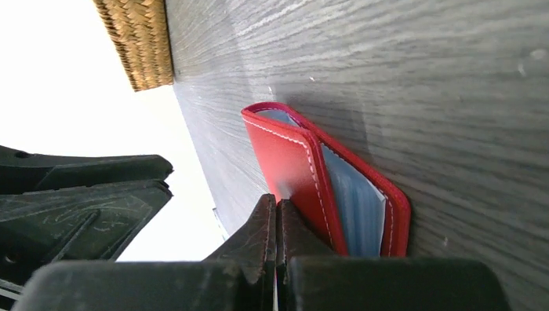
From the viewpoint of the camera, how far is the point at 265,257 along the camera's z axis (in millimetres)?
80

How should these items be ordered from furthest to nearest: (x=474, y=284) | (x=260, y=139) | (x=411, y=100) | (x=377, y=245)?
(x=260, y=139) > (x=377, y=245) > (x=411, y=100) > (x=474, y=284)

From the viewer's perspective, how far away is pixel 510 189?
4.8 cm

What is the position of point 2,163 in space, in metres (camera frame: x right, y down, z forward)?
(-0.147, 0.005, 0.187)

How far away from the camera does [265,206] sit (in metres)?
0.126

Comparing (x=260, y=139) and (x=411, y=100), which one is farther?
(x=260, y=139)

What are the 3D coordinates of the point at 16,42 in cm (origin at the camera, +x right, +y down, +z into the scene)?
(-43.3, -19.0, 58.6)

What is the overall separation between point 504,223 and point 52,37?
72.8cm

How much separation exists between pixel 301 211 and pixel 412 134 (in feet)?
0.193

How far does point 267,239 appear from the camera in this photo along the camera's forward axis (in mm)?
94

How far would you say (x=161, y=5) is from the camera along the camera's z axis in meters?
0.370

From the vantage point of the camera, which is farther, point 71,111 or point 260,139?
point 71,111

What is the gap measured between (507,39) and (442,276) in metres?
0.031

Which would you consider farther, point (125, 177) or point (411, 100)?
point (125, 177)

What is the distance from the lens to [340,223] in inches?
3.66

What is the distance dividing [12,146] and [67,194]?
0.574 meters

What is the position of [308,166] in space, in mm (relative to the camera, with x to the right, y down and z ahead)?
(9, 3, 94)

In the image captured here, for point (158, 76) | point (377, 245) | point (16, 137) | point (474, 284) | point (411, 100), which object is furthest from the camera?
point (16, 137)

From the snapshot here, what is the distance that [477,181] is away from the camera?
0.174ft

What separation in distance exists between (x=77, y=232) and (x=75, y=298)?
0.167 metres

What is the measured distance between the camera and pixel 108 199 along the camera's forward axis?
17.2 centimetres

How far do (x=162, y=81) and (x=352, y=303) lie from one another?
0.548 metres

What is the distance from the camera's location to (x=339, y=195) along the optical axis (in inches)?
3.53
